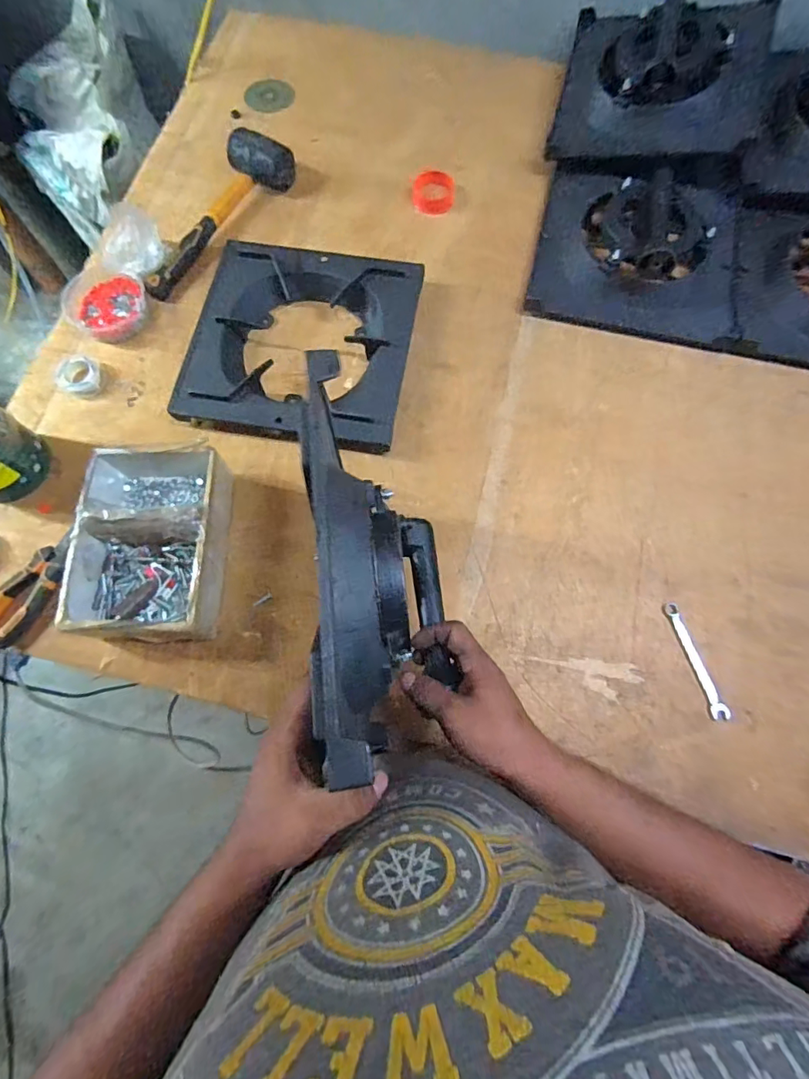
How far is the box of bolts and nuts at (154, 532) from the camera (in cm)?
59.6
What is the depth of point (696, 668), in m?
0.59
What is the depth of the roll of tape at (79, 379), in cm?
70.8
